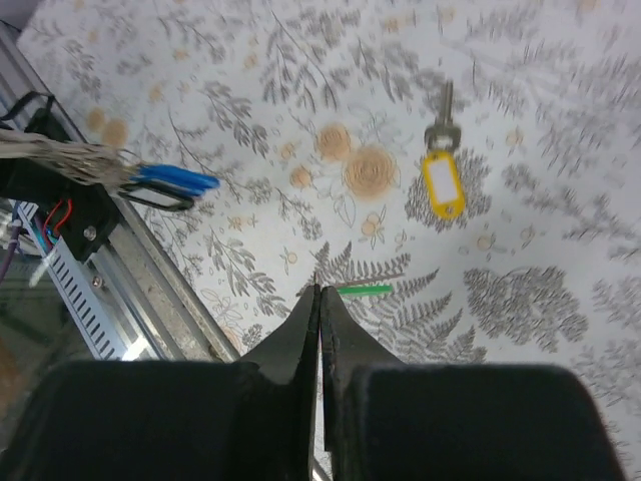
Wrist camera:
Quick one: the surface at column 36, row 173 nearer the lens than the surface at column 604, row 48? True or false? false
Quick one: the surface at column 592, row 122 nearer the lens than the surface at column 210, row 262? True or false? true
Quick one: the surface at column 306, row 220 nearer the lens than the surface at column 146, row 36? True or false? true
What depth would a depth sensor at the camera report for the surface at column 464, row 174, in mm? A rough figure will do. about 269 mm
